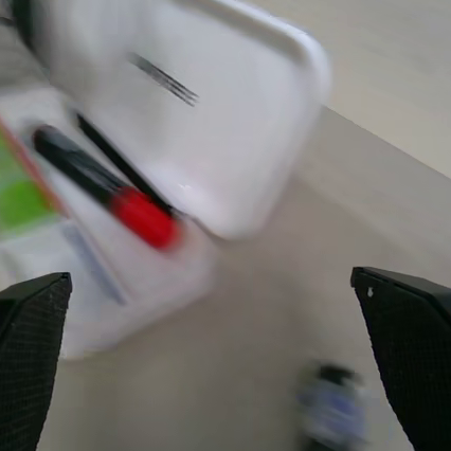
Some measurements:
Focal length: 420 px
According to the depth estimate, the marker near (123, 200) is 20 cm from the camera.
